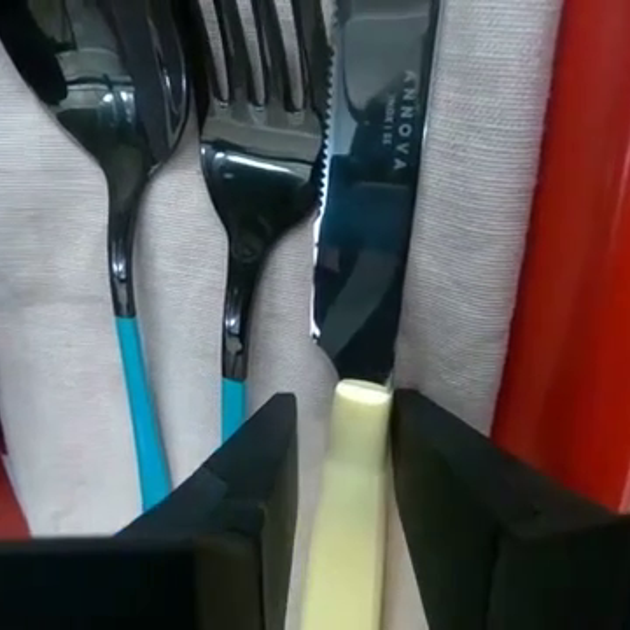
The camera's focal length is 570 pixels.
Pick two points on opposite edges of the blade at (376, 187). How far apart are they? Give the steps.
Physical span ≈ 1.5 cm
Edge pixels: (323, 181), (415, 192)
Apparent span = √((415 − 323)² + (192 − 181)²) = 93 px
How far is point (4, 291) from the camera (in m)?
0.135
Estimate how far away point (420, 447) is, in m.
0.082
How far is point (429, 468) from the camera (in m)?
0.078
